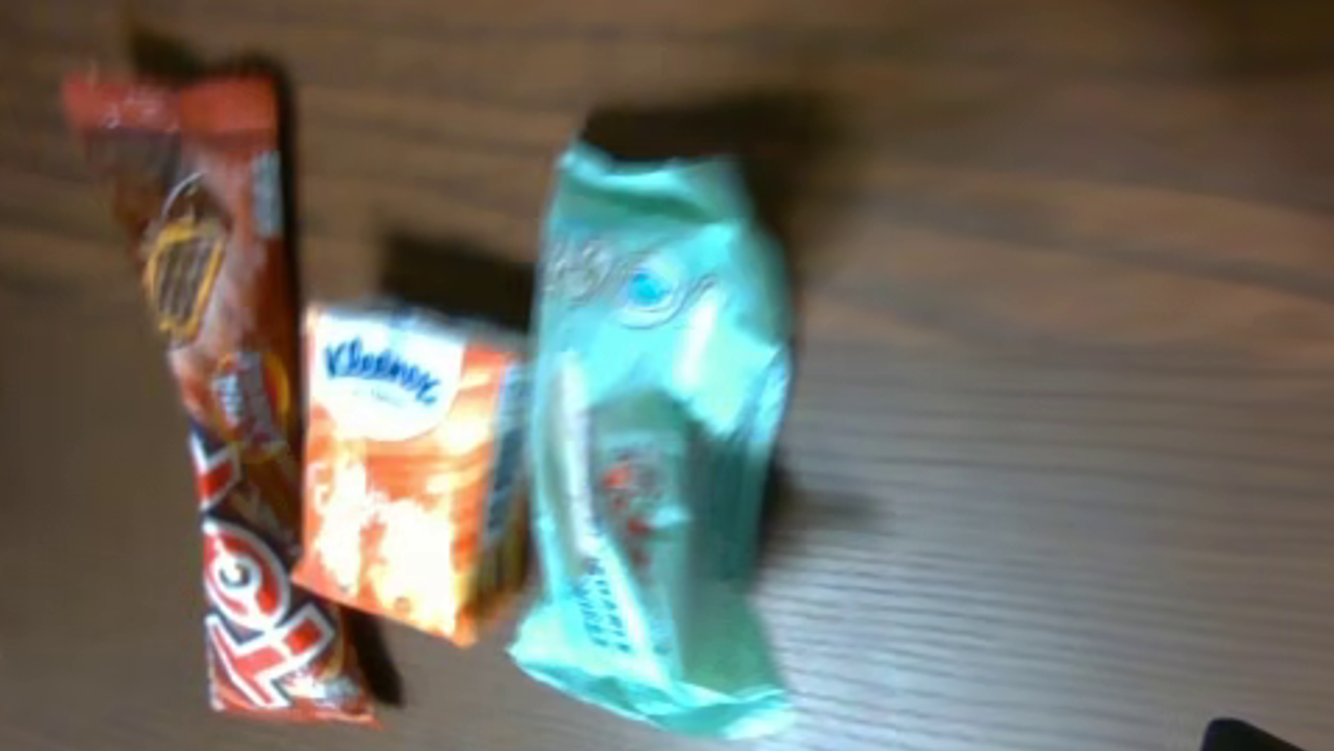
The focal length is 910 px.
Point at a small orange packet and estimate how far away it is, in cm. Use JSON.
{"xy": [417, 375], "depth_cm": 19.7}
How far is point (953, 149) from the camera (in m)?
0.181
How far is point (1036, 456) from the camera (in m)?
0.192
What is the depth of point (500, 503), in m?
0.213
